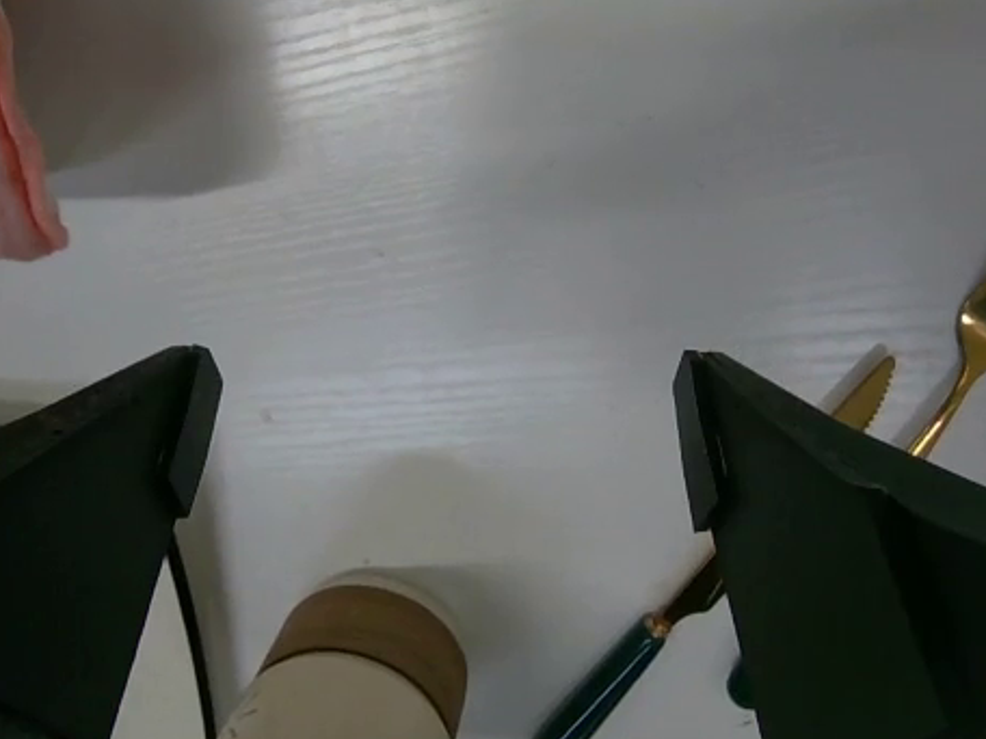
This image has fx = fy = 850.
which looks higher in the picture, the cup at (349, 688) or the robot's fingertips the robot's fingertips
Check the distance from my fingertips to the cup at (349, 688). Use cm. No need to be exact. 14
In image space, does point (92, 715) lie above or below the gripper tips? below
